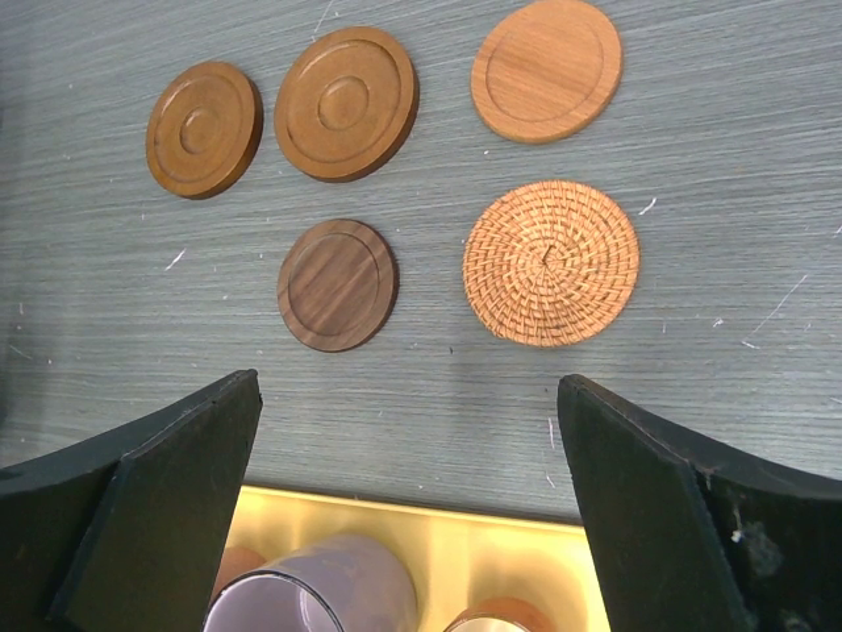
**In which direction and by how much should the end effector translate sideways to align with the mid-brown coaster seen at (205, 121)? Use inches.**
6 in to the left.

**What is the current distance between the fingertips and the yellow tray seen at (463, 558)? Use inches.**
About 7 in.

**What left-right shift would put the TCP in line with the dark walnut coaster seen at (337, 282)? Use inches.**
2 in to the left.

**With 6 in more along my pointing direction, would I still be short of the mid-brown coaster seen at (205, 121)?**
Yes.

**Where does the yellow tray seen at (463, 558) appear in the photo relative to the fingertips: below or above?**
Below.

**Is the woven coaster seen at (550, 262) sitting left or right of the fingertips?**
Right.

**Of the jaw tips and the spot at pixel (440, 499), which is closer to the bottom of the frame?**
The spot at pixel (440, 499).

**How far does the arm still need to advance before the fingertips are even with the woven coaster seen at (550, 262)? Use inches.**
About 5 in.

